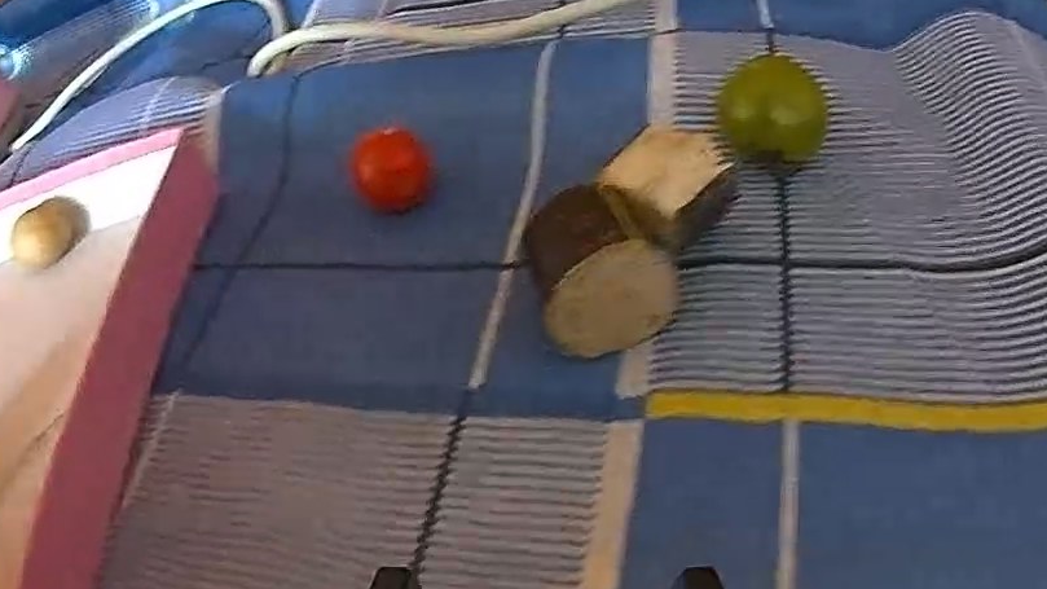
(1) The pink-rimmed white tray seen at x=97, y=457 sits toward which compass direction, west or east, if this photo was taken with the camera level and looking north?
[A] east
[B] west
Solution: B
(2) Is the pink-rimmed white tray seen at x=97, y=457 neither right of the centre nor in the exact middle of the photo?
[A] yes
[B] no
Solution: A
